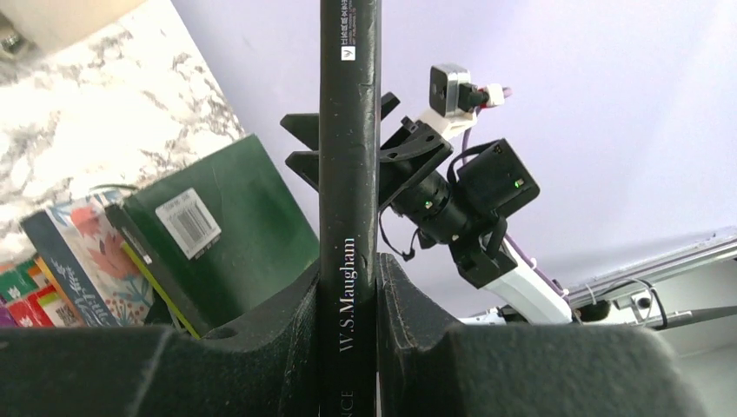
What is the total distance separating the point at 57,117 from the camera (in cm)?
37.6

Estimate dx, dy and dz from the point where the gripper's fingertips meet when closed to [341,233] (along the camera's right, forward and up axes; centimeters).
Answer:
(-0.1, -4.3, 1.3)

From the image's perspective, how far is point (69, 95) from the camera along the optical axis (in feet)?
1.309

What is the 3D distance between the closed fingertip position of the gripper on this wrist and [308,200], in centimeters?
69.7

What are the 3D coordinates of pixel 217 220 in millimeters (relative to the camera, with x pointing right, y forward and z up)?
(-97, 235, -4)

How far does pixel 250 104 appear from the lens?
0.766 m

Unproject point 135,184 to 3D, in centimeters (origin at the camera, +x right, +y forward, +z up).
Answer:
(-27.7, 43.6, 3.3)

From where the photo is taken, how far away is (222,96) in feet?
2.360

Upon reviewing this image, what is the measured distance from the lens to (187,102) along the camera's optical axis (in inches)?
23.64

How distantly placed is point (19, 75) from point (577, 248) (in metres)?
0.945

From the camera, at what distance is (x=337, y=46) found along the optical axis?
0.346 ft

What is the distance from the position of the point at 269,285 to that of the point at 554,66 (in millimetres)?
673

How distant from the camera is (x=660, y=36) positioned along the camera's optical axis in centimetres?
65.1

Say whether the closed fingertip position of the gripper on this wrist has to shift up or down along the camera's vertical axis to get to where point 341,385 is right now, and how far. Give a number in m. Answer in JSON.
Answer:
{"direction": "down", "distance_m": 0.028}

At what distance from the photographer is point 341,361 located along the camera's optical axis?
102 mm

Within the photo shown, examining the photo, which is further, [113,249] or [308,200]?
[308,200]

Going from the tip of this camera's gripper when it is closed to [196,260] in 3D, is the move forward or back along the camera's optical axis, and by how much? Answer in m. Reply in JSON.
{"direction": "forward", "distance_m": 0.057}

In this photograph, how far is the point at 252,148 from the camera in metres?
0.302

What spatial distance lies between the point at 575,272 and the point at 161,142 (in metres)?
0.855

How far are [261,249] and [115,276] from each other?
0.088 meters

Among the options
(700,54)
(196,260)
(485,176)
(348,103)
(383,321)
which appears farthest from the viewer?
(700,54)

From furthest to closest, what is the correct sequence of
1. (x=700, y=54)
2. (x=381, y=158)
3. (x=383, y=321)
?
(x=700, y=54) → (x=381, y=158) → (x=383, y=321)

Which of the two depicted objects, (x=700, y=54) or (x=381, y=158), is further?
(x=700, y=54)

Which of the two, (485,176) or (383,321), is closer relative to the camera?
(383,321)

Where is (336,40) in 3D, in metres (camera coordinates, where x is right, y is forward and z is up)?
(-0.010, 0.106, 0.049)

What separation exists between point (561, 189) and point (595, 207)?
0.085m

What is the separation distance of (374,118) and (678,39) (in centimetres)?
80.8
